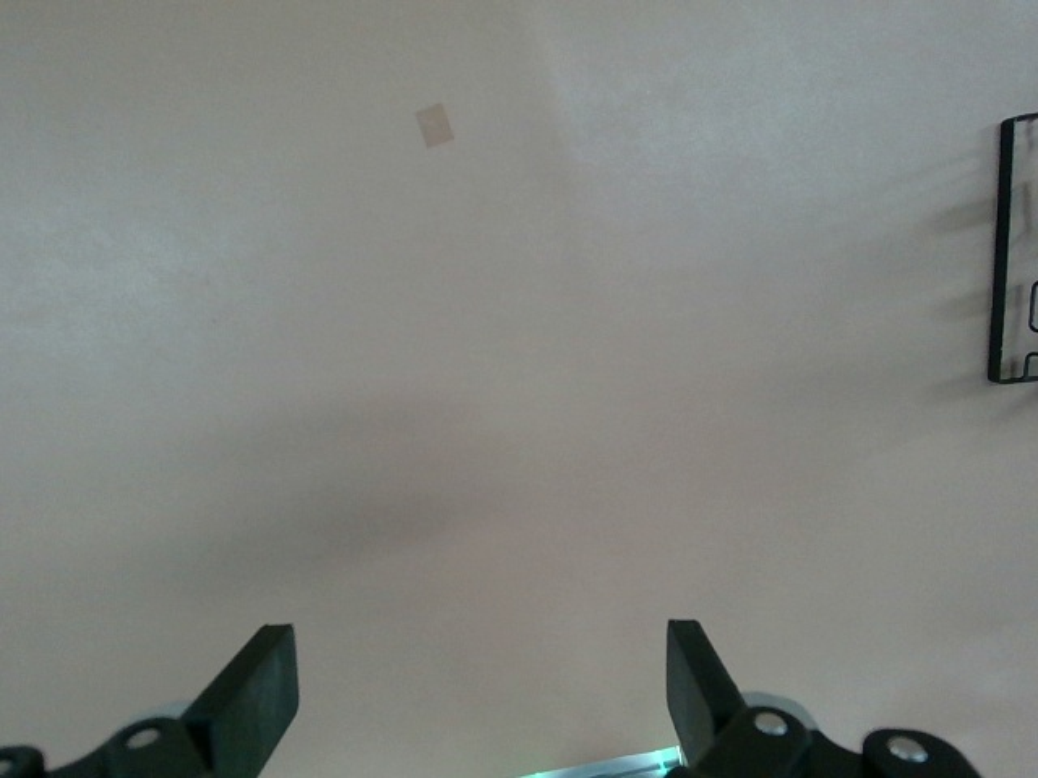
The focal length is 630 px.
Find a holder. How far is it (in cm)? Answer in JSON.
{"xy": [1009, 243], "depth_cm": 53.9}
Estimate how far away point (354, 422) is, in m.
0.56
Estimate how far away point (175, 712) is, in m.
0.63
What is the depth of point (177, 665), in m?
0.62
